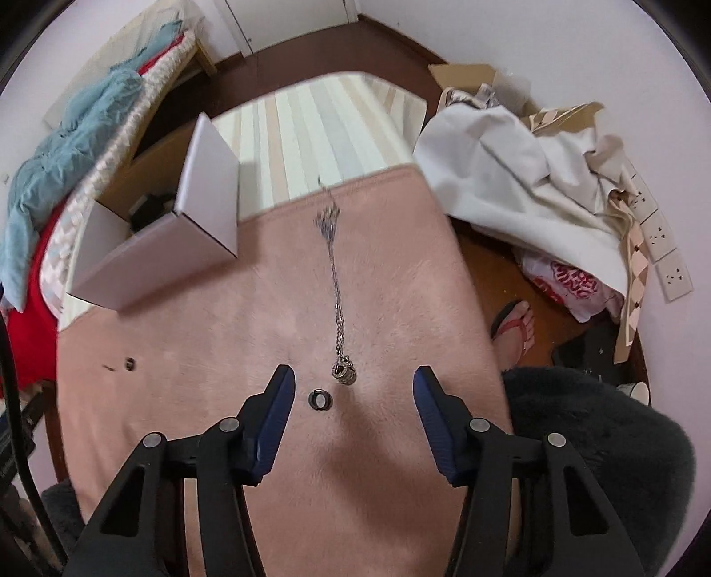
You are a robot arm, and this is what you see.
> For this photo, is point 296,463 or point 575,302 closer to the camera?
point 296,463
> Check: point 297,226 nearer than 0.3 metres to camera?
yes
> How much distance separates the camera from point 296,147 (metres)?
0.229 metres
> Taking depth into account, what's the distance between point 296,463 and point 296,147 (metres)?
0.264 metres
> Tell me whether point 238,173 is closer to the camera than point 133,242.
no
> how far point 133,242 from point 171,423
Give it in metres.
0.145 metres
